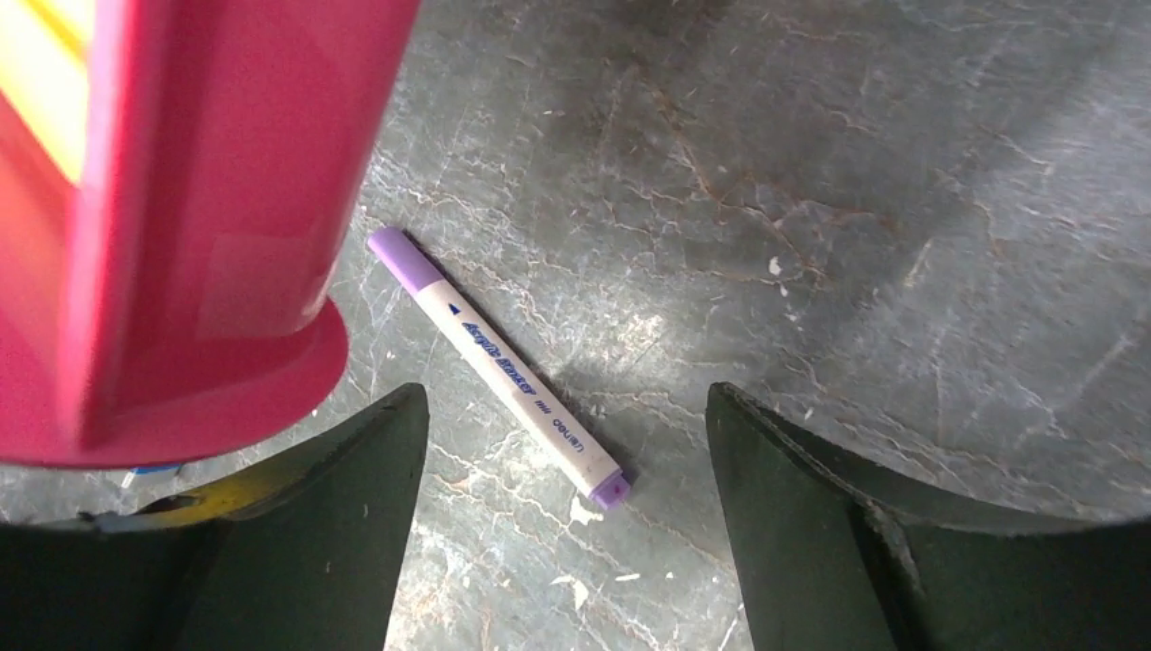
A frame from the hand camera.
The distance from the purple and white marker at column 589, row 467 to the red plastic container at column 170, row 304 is 129 millimeters.
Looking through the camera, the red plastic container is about 52 millimeters away.
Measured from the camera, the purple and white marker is 167 millimeters away.
